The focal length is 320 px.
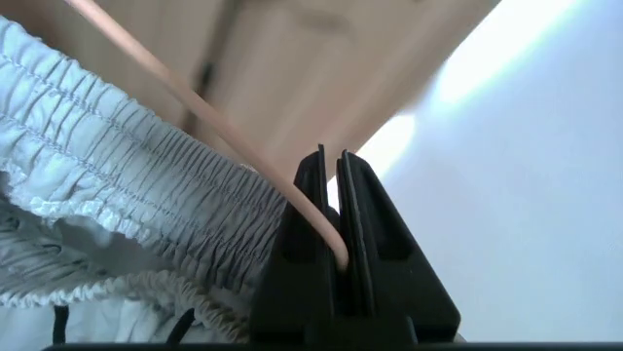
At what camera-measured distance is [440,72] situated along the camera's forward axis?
3.394 feet

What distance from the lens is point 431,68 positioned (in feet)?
3.389

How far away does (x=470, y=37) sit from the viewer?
3.139 feet

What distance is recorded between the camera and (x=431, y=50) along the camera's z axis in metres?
0.995

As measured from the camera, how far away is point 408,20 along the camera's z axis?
94.3cm

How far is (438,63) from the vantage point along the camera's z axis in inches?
40.16
